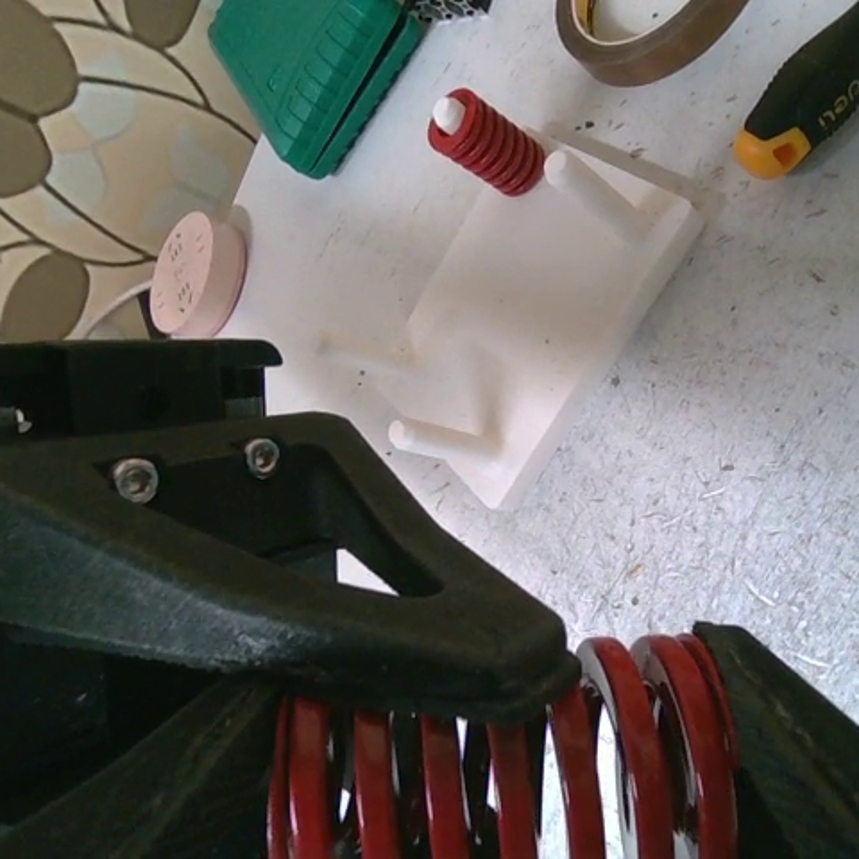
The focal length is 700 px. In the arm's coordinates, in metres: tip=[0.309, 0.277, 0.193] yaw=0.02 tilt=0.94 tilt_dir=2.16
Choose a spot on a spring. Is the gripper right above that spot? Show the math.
Spring: pixel (455, 770)
Spot straight below the gripper: (491, 666)
Offset right in the image ≈ 0.004 m
Offset up in the image ≈ -0.011 m
Image right, in the arm's axes = (cos(yaw), sin(yaw)) = (cos(0.02), sin(0.02)) = (1.000, 0.020)
Image up, in the arm's axes = (-sin(yaw), cos(yaw)) = (-0.020, 1.000)
Move = offset right · image right + offset up · image up = 0.004 · (1.000, 0.020) + (-0.011) · (-0.020, 1.000) = (0.004, -0.011) m
Target = tip + move = (0.309, 0.277) + (0.004, -0.011) = (0.313, 0.266) m
Length of the move = √(0.004² + (-0.011)²) = 0.012 m
Lined up (within 0.02 m)? 0.012 < 0.02, so yes
